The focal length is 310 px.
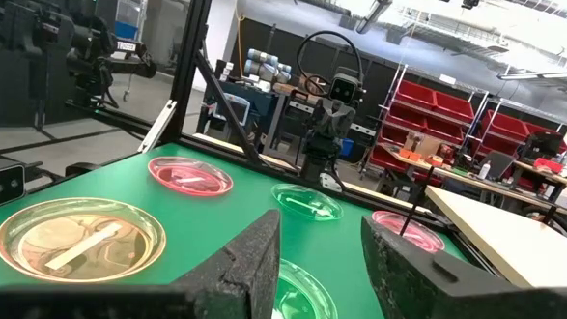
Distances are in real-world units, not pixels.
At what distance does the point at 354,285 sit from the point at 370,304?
3.5cm

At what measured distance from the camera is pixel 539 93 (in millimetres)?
4330

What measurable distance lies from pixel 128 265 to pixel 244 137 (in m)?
0.443

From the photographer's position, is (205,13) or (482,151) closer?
(205,13)

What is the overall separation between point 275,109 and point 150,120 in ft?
6.544

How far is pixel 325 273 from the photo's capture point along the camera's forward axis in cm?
43.3

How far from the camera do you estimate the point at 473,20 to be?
4053mm

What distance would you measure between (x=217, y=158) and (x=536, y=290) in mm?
740

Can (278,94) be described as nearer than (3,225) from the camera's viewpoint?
No

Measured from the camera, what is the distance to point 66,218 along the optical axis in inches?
14.44

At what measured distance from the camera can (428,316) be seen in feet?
0.203

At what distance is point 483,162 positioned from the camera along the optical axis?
11.008 ft

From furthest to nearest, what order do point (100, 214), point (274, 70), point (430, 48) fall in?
point (430, 48)
point (274, 70)
point (100, 214)

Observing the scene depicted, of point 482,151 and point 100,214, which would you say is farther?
point 482,151

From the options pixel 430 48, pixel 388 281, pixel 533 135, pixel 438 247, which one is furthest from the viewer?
pixel 430 48

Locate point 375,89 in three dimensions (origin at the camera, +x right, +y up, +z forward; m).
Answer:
(1.251, 0.952, 4.258)

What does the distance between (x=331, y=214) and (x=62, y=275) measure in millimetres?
461

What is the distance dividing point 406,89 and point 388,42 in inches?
46.54

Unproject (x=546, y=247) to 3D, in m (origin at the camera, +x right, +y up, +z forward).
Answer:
(0.301, -0.101, 0.349)

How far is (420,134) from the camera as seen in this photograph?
3.150 meters

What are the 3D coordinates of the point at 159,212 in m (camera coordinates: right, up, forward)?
(-0.177, -0.076, 0.447)

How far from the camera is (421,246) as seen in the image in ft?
1.989

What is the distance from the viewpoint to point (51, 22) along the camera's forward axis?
610 mm
